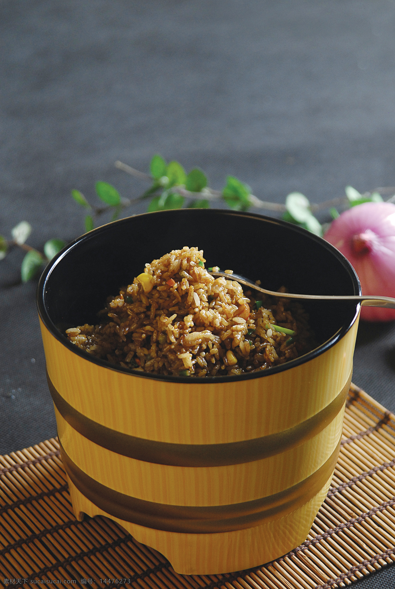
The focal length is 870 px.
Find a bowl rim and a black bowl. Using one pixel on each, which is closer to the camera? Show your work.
Bowl rim: pixel (196, 380), depth: about 37.4 cm
Black bowl: pixel (221, 249), depth: about 51.2 cm
Depths: 37.4 < 51.2
Closer: bowl rim
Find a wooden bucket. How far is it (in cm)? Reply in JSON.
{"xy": [200, 447], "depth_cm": 39.3}
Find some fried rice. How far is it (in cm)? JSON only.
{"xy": [195, 324], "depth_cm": 45.1}
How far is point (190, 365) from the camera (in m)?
0.431
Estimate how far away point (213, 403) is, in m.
0.379
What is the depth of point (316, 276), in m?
0.476
